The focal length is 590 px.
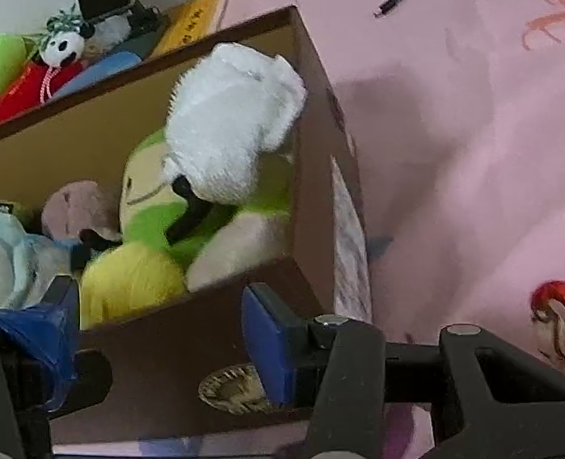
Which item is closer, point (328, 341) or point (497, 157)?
point (328, 341)

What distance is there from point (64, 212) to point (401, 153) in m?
0.220

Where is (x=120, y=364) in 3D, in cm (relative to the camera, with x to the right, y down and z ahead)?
(-6.1, 5.4, 22.6)

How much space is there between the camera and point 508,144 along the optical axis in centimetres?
33.4

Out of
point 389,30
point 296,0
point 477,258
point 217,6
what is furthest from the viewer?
point 217,6

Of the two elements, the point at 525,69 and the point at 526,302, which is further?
the point at 525,69

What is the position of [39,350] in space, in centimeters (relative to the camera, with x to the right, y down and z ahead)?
(-4.1, 2.2, 9.7)

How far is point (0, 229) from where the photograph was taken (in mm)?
355

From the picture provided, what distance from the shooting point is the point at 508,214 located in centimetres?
30.3

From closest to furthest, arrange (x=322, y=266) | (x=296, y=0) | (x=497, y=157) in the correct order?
(x=322, y=266) → (x=497, y=157) → (x=296, y=0)

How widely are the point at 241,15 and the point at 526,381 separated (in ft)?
1.948

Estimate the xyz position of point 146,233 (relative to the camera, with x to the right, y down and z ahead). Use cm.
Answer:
(-7.2, 0.3, 31.7)

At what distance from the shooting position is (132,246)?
28.2 centimetres

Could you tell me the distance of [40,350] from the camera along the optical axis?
0.098 meters

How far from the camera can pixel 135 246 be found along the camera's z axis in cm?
28.2

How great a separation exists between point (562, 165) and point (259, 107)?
173 millimetres

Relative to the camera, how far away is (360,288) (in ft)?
0.920

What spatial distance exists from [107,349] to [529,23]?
363mm

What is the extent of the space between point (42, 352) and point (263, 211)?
0.178m

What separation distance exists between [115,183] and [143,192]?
0.090 meters

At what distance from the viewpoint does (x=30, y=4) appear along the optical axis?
689mm

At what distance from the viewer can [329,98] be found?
0.343 m

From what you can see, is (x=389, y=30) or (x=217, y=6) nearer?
(x=389, y=30)
